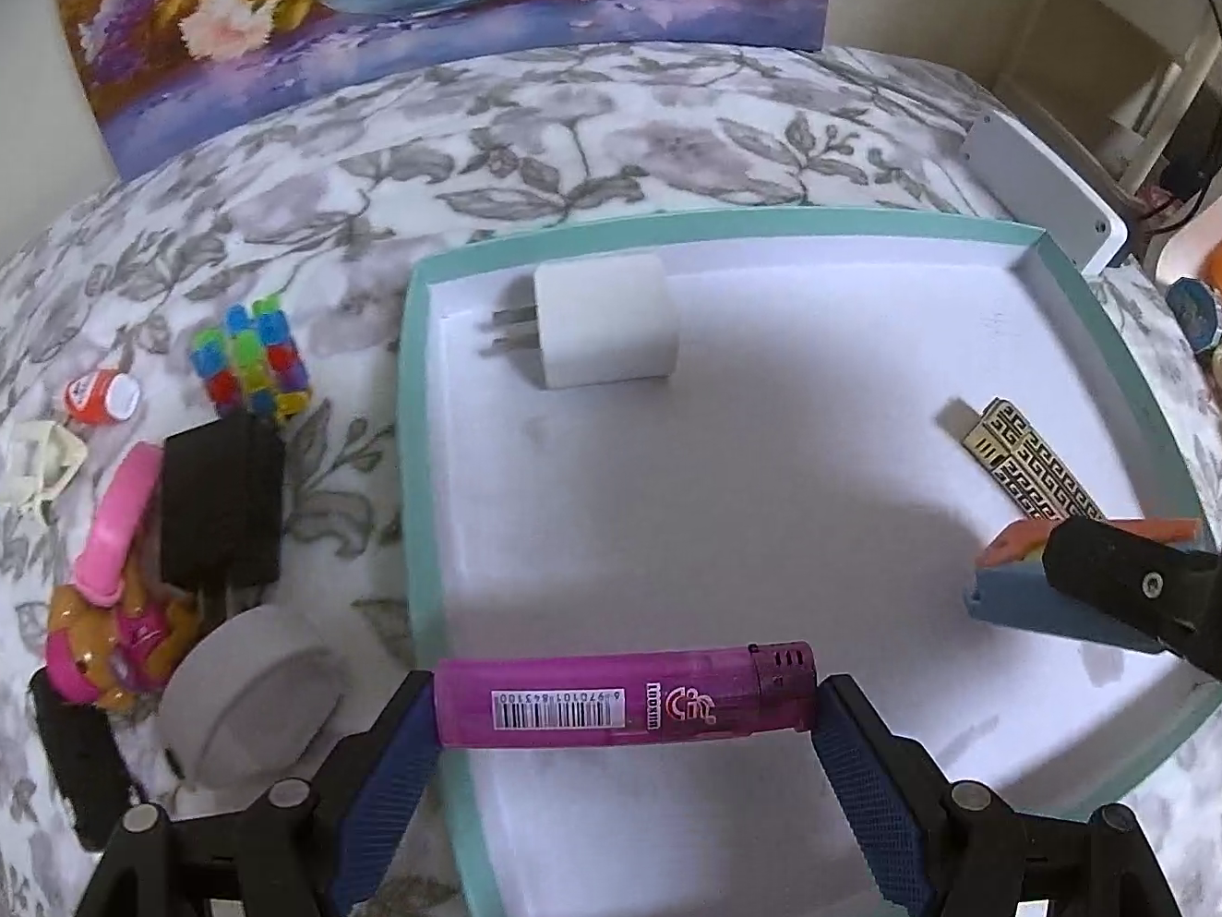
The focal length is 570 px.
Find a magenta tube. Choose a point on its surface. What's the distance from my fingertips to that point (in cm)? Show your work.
Where the fingertips would meet: at (622, 671), depth ≈ 13.1 cm
Magenta tube: at (760, 688), depth ≈ 10.9 cm
Forward = object depth - fingertip depth = 10.9 - 13.1 = -2.2 cm
Right of the fingertips ≈ 2.8 cm
Down from the fingertips ≈ -0.1 cm
Total distance = √(forward² + right² + down²) = √((-2.2)² + 2.8² + (-0.1)²) = 3.6 cm
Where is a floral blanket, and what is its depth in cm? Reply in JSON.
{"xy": [318, 204], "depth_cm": 22.3}
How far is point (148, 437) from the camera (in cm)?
17.9
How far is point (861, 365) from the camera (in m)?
0.189
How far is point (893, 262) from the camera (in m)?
0.210
